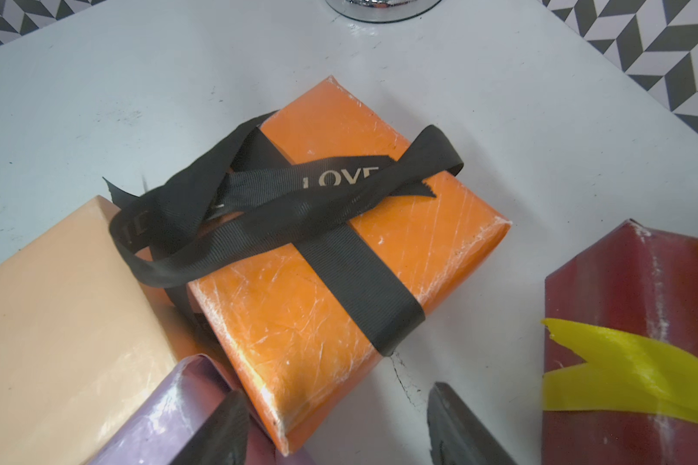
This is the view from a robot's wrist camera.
<question>How far are the gripper fingertips from the orange box @ (x=299, y=351)? (Unit: millimeters) No need to be exact. Use a full sentence.</question>
<answer>The Euclidean distance from the gripper fingertips to the orange box @ (x=299, y=351) is 24 millimeters.</answer>
